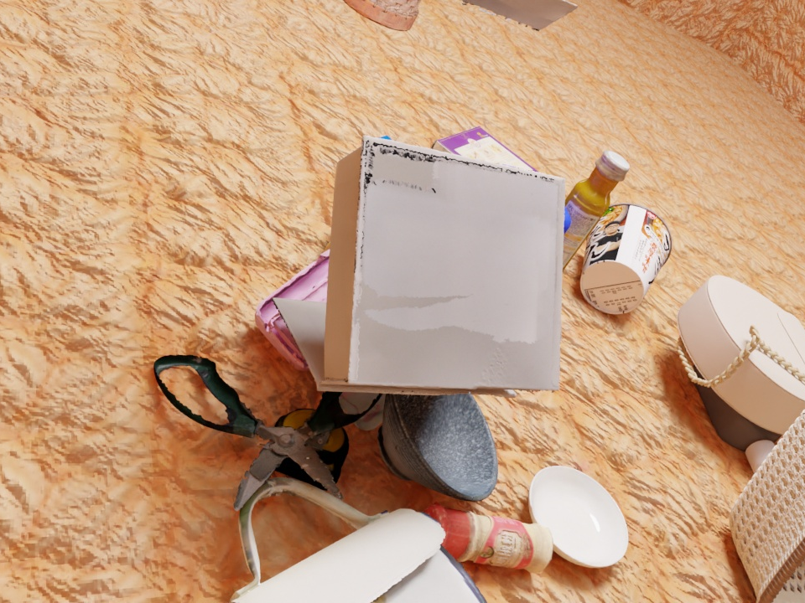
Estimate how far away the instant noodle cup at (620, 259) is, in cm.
105.7
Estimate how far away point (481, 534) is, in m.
0.598
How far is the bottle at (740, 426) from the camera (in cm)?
97.9
